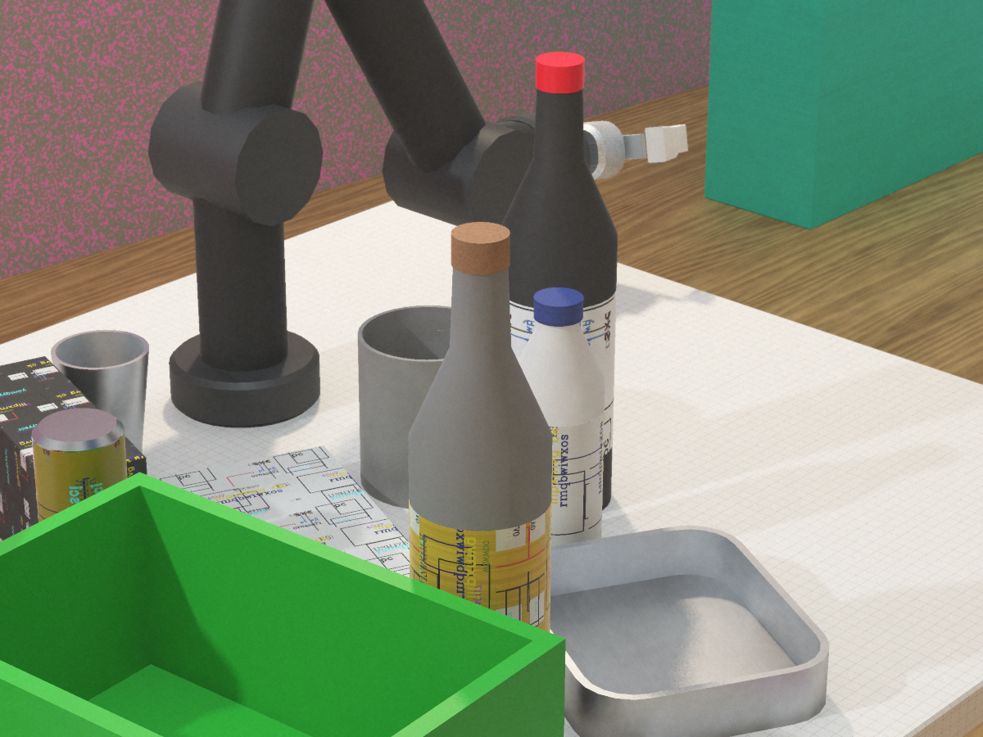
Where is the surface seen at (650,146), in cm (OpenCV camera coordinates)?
(12.4, -17.4, 194.6)

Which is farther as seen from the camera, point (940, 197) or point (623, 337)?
point (940, 197)

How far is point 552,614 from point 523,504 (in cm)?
22.6

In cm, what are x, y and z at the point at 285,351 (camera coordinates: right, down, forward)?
(-14.6, -1.2, 176.3)

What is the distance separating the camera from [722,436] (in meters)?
1.731

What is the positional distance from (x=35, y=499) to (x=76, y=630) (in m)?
0.142

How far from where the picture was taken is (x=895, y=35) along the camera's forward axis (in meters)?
4.521

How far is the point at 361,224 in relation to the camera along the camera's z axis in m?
2.099

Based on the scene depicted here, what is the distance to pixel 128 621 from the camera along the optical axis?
1421 mm

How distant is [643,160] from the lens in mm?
4841

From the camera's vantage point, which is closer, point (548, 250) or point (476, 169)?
point (548, 250)

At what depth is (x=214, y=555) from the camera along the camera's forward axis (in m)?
1.378

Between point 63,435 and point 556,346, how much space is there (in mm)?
296

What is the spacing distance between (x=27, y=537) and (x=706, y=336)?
0.693 meters

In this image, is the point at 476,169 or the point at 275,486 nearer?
the point at 275,486

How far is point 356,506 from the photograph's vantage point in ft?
5.220

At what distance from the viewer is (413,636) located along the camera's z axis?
129.9 cm

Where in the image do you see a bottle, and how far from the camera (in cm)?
(482, 450), 127.2 cm
